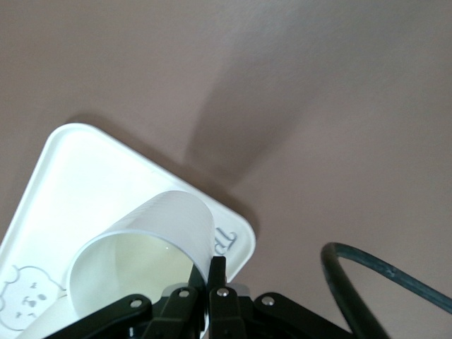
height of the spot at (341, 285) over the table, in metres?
0.170

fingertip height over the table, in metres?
0.113

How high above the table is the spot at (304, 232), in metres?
0.000

